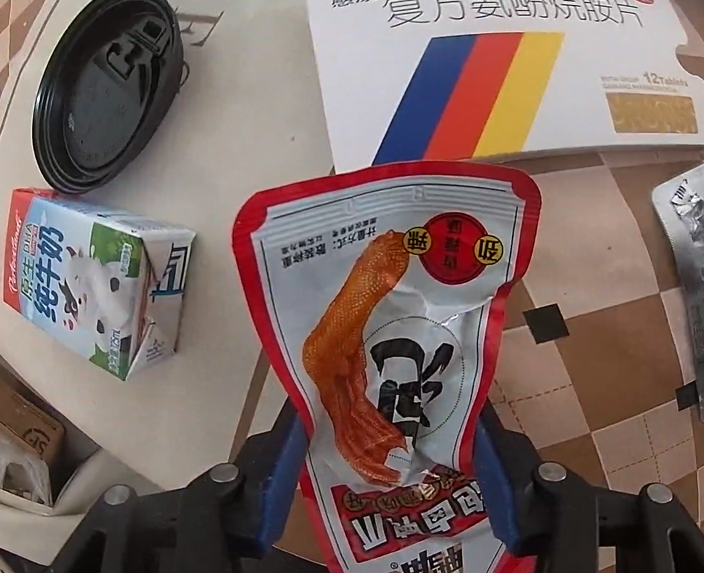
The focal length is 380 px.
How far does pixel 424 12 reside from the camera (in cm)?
11.1

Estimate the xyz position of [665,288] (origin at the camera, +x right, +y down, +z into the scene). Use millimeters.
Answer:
(122, -1, 110)

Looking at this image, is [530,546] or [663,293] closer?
[530,546]

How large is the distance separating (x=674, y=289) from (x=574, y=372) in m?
0.06

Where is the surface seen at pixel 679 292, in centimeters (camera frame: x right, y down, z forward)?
(13.1, 0.1, 11.0)

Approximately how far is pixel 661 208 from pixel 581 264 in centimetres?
4.5

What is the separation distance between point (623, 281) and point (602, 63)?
8.5cm

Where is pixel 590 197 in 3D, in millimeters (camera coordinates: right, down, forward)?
(83, -32, 111)

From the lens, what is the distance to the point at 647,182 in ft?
0.35

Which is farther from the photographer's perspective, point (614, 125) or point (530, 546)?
point (614, 125)

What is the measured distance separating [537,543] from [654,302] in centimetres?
10.8

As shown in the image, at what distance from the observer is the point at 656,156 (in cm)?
10.8

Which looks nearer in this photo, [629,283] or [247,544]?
[247,544]

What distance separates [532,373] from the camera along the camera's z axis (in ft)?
0.40

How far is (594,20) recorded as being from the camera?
98mm

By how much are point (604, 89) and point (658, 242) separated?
0.205 ft

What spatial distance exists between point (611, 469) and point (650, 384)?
0.04 m

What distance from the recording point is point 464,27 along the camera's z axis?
11.0 cm

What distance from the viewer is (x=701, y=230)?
10.3cm

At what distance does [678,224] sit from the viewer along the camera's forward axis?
10.6cm

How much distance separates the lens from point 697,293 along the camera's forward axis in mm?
107
